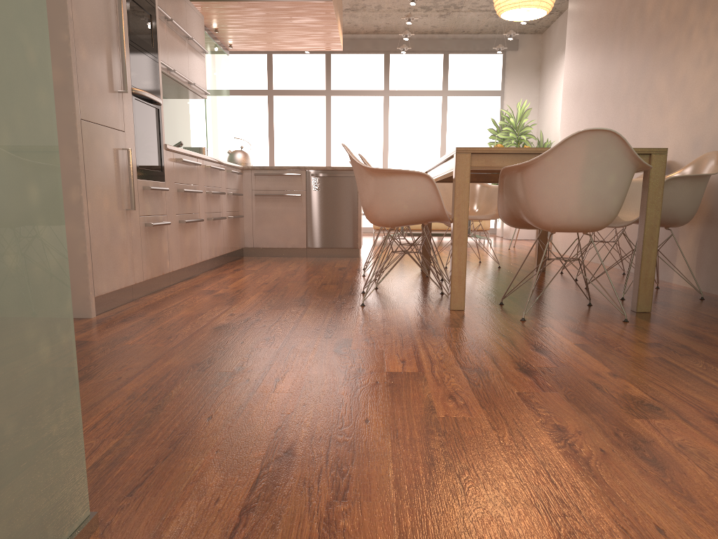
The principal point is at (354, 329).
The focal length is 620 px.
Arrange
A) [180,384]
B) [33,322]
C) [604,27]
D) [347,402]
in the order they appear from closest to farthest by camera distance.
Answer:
[33,322]
[347,402]
[180,384]
[604,27]

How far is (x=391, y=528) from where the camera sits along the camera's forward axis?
104cm

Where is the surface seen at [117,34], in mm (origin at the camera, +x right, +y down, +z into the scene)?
(-1210, -1508, 3161)

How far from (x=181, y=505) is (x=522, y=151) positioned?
2.52m

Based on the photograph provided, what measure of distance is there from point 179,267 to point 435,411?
9.85 ft

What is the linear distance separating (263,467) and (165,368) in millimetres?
888

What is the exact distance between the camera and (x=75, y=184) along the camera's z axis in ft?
9.17

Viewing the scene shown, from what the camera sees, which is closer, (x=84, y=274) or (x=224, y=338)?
(x=224, y=338)

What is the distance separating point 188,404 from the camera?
1.68 meters

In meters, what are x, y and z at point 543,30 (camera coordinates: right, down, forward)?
(3.16, -5.00, 10.35)

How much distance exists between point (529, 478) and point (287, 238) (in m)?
5.30

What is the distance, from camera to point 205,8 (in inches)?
267

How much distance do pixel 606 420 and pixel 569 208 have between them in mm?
1504

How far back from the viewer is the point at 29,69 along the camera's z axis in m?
0.83

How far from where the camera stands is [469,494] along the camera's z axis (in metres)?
1.17

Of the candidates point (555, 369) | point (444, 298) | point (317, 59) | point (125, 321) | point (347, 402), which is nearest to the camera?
point (347, 402)

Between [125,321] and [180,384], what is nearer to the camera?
[180,384]

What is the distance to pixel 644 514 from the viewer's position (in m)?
1.09

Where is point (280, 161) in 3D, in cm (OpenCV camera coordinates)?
(-133, -301, 1112)

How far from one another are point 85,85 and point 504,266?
148 inches

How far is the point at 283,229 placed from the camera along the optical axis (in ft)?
20.6

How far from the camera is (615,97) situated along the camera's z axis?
5.48 m
